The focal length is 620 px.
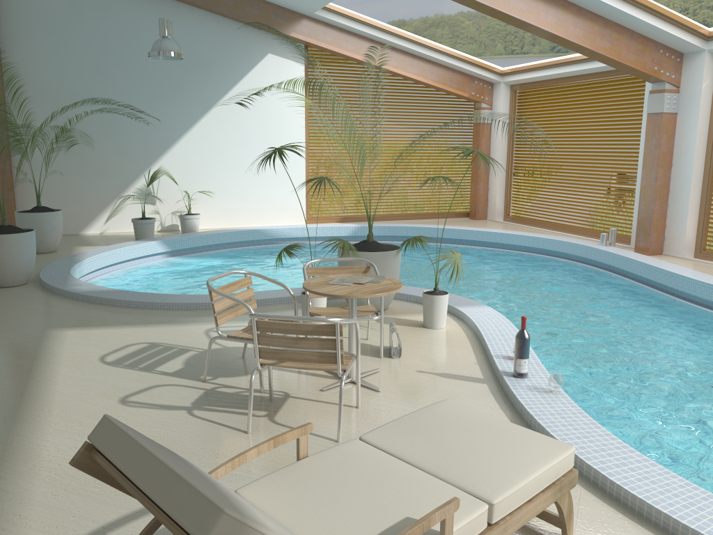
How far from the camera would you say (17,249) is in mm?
7152

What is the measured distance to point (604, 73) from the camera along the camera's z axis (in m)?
11.0

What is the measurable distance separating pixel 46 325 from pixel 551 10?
23.8 ft

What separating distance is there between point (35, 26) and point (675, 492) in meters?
11.7

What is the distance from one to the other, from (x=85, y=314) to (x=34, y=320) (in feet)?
1.48

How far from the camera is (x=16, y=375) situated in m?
4.51

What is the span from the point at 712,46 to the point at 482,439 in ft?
28.2

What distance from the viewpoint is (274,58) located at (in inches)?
482

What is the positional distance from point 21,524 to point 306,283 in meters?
2.20

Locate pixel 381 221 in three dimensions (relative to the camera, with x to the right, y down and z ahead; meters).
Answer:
(0.56, -1.04, 13.92)

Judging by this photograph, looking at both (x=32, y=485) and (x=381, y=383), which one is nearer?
(x=32, y=485)

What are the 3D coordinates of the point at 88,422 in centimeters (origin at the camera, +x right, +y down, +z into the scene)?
(-163, 94, 377)

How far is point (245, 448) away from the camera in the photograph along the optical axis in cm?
346

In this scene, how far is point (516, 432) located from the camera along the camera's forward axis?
8.87ft

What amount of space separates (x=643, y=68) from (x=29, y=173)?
10303 mm

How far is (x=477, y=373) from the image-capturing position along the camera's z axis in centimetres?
464

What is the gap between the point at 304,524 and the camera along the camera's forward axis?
6.71ft

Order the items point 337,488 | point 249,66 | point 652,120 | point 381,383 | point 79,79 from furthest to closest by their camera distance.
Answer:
point 249,66 → point 79,79 → point 652,120 → point 381,383 → point 337,488

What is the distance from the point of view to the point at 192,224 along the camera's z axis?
458 inches

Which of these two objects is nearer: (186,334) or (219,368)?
(219,368)

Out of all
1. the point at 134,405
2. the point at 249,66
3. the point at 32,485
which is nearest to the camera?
the point at 32,485

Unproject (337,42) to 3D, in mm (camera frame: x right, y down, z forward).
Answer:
(-382, -4481, 12322)
